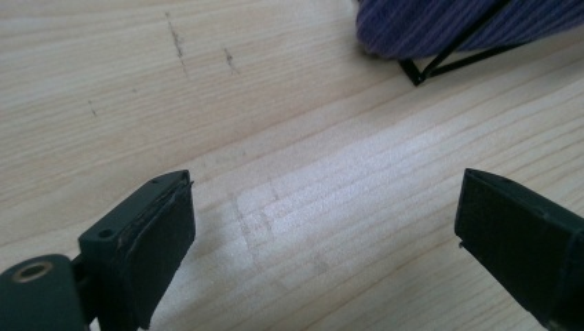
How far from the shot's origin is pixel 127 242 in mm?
61

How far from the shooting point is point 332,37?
15.2 cm

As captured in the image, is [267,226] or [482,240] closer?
[482,240]

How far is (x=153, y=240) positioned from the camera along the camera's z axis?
7.0 cm

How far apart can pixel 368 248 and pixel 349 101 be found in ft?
0.219

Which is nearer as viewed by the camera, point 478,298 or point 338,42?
point 478,298

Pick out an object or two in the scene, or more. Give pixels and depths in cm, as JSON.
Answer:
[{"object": "rack", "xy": [441, 58], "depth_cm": 13.5}, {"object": "hat", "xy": [455, 24], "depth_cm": 11.5}]

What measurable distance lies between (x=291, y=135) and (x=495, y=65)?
0.112 m

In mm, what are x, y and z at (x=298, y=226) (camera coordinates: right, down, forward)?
(2, 24, 119)

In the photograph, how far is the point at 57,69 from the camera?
0.454ft

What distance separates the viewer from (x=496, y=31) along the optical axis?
0.129 m

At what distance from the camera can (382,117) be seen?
137 mm

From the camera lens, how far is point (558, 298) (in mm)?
62

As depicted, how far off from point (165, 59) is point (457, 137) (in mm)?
142

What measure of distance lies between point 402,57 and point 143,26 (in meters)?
0.128

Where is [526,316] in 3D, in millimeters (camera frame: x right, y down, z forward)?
(87, 56, 110)

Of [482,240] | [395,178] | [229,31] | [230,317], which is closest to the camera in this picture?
[482,240]

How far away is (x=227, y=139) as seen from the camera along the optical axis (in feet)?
0.428
